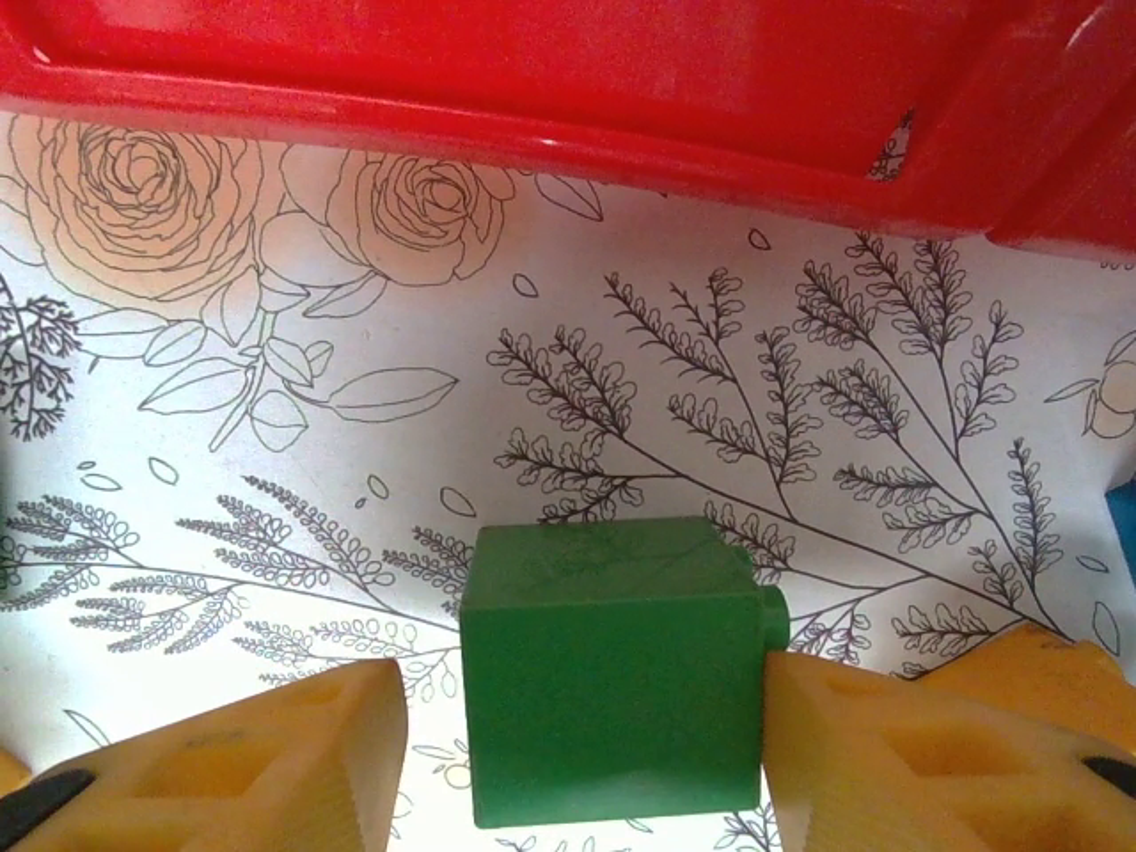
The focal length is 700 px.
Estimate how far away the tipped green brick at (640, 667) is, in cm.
9.1
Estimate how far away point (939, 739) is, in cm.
7.1
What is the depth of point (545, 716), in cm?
8.9
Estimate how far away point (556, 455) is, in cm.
11.4
